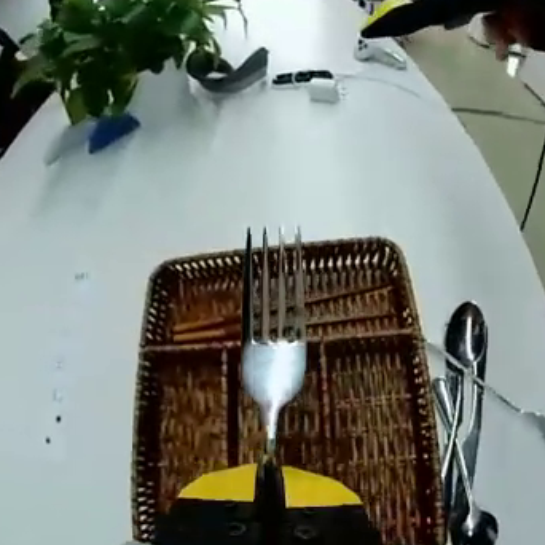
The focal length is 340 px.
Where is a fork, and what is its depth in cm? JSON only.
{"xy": [273, 368], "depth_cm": 12.1}
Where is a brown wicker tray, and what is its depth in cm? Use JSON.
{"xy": [357, 427], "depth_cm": 28.0}
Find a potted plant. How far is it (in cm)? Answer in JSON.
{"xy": [102, 45], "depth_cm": 34.7}
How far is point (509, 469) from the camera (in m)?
0.24
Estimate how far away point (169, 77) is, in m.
0.49
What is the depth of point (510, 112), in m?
1.48
